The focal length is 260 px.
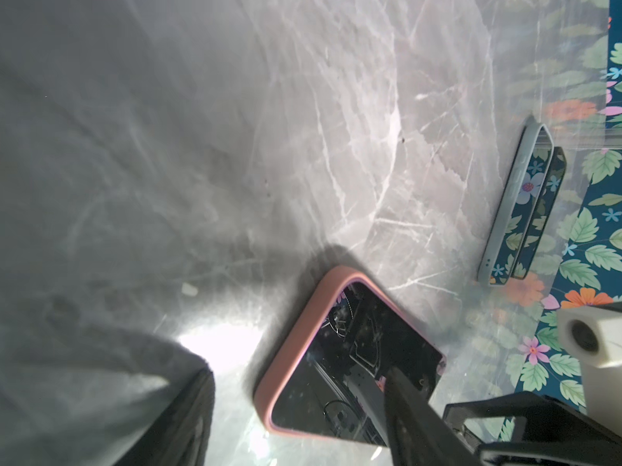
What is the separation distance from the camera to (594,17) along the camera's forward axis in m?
0.318

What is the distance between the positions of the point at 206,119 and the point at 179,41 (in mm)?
18

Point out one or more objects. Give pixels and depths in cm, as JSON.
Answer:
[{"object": "light-blue case", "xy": [516, 202], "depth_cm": 25.4}, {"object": "pink phone case", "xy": [307, 334], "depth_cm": 10.9}]

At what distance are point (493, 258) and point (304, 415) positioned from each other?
0.231 metres

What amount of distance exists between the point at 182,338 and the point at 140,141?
2.29 inches

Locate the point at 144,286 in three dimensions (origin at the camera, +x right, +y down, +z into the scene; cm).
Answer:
(-4.9, 1.5, 7.4)

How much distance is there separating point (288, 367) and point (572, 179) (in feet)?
2.062

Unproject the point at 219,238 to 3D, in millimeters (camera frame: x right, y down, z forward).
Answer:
(-31, 2, 85)

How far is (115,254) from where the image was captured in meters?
0.067

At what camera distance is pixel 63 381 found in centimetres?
6.6

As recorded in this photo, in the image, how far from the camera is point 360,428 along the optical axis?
0.463 ft

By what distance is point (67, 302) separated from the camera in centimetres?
6.3

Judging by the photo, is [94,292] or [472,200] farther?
[472,200]

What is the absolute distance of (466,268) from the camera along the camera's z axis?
24.1 centimetres

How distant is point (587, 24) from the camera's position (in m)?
0.307

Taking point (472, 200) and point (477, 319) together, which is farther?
point (477, 319)

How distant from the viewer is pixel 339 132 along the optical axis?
10.8 centimetres

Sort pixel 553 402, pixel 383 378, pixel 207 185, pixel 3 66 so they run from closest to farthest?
pixel 3 66 → pixel 207 185 → pixel 383 378 → pixel 553 402
